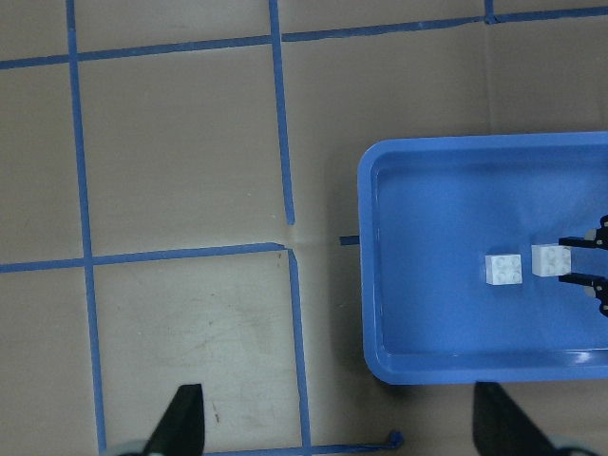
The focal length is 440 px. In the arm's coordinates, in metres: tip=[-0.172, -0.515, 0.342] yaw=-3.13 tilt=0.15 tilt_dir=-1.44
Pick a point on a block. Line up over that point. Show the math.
Block: at (503, 268)
Spot straight below the gripper: (326, 291)
Offset right in the image ≈ 0.194 m
Offset up in the image ≈ 0.025 m
Image right, in the arm's axes = (cos(yaw), sin(yaw)) = (cos(-3.13), sin(-3.13)) = (-1.000, -0.012)
Image up, in the arm's axes = (-sin(yaw), cos(yaw)) = (0.012, -1.000)
Move = offset right × image right + offset up × image up = 0.194 × (-1.000, -0.012) + 0.025 × (0.012, -1.000) = (-0.194, -0.027) m
New position = tip + move = (-0.172, -0.515) + (-0.194, -0.027) = (-0.366, -0.542) m
Length of the move = √((-0.194)² + (-0.027)²) = 0.196 m
Already lined up (within 0.02 m)? 0.196 ≥ 0.02, so no
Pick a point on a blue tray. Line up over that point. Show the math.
Blue tray: at (446, 201)
Spot straight below the gripper: (326, 291)
Offset right in the image ≈ 0.140 m
Offset up in the image ≈ 0.100 m
Image right, in the arm's axes = (cos(yaw), sin(yaw)) = (cos(-3.13), sin(-3.13)) = (-1.000, -0.012)
Image up, in the arm's axes = (-sin(yaw), cos(yaw)) = (0.012, -1.000)
Move = offset right × image right + offset up × image up = 0.140 × (-1.000, -0.012) + 0.100 × (0.012, -1.000) = (-0.139, -0.102) m
New position = tip + move = (-0.172, -0.515) + (-0.139, -0.102) = (-0.311, -0.617) m
Length of the move = √((-0.139)² + (-0.102)²) = 0.172 m
Already lined up (within 0.02 m)? 0.172 ≥ 0.02, so no
